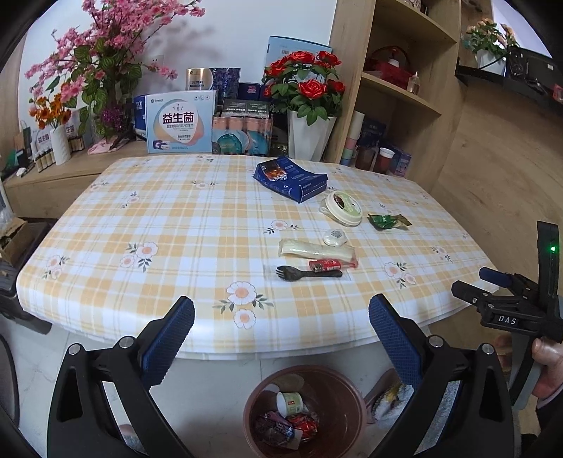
| Euclidean the long cream packet at (314, 249)–the green wrapper at (387, 221) | 0.23 m |
| the round cream tub at (342, 206) depth | 0.42 m |
| deeper object, the brown bin at (307, 410) vs the long cream packet at (314, 249) | the brown bin |
| more distant of the wrapped black spork at (307, 273) / the small white packet at (335, 237) | the small white packet |
| the blue carton at (290, 179) range from camera | 0.53 m |
| the red wrapper at (325, 265) z distance from camera | 0.32 m |
| depth to the green wrapper at (387, 221) | 0.46 m |
